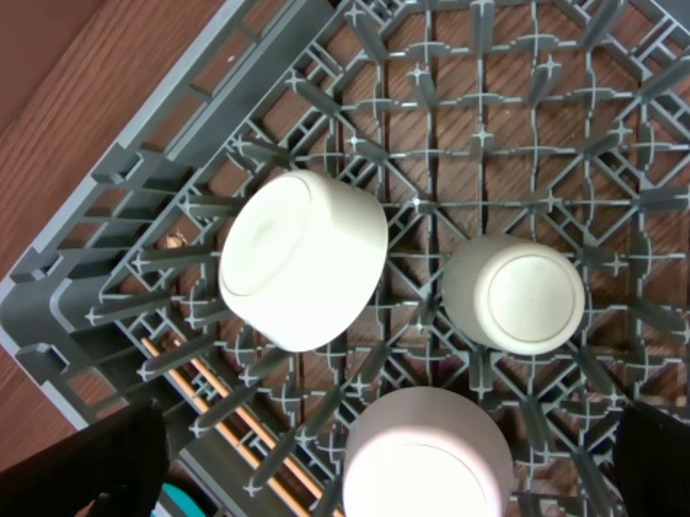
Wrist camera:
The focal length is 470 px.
Measured left/right from the fingertips, the grey dish rack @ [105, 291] sits 24.6 cm left.
The white cup @ [304, 250] sits 17.7 cm from the gripper's fingertips.
The grey dish rack lies ahead of the gripper tips, along the gripper axis, by 27.9 cm.
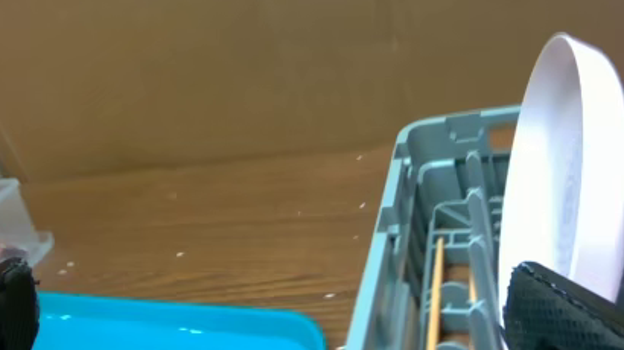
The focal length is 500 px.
Measured left/right from the fingertips, the grey dish rack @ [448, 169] sits 16.1 cm right.
The grey dish rack lies ahead of the gripper tips, along the gripper axis, by 31.5 cm.
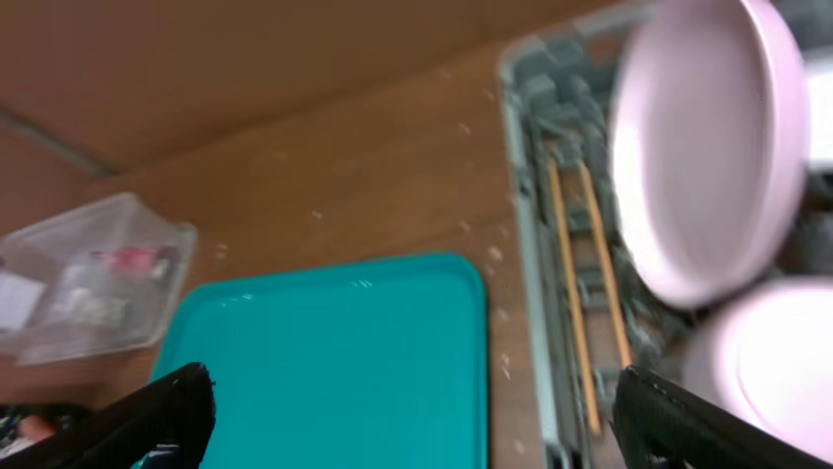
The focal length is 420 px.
Measured left/right from the fingertips, the grey dish rack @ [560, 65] sits 13.5 cm right.
The grey dish rack lies ahead of the gripper tips, along the gripper axis, by 35.0 cm.
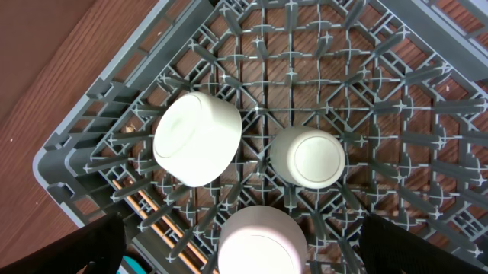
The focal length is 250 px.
Measured left/right from the fingertips, the white cup @ [197, 136] sits 4.8 cm left.
The white cup @ [197, 136] lies ahead of the gripper tips, along the gripper axis, by 16.6 cm.
